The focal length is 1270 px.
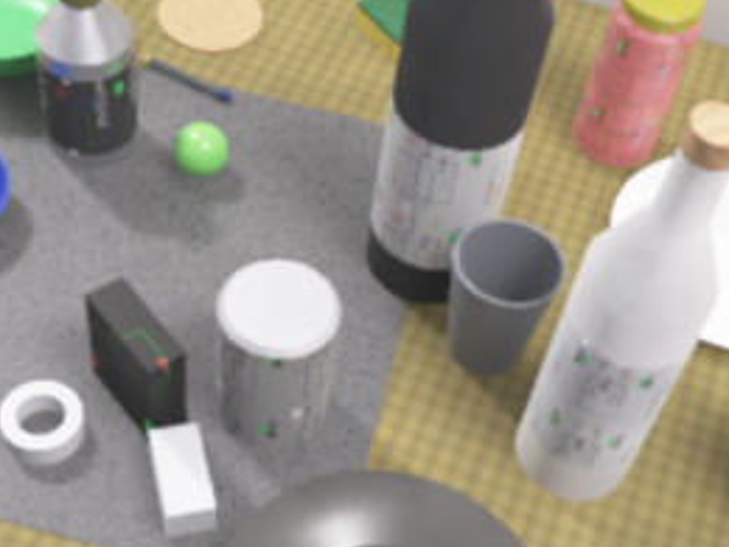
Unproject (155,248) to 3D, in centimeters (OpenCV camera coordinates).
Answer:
(-15.1, -1.8, 91.7)

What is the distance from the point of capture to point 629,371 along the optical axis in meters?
0.711

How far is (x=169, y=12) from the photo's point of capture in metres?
1.075

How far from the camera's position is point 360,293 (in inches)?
35.88

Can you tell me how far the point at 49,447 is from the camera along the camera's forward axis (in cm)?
78.3

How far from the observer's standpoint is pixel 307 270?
30.58 inches

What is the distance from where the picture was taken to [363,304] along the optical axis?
905 mm

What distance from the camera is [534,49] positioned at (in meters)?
0.743

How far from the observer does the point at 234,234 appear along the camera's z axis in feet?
3.063

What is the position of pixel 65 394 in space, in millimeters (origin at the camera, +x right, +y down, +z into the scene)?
(-191, 77, 809)

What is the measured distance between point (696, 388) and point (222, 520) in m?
0.346

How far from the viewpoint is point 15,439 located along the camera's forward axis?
0.784 meters

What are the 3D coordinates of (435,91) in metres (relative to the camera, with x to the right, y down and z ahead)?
(0.042, -0.108, 0.762)
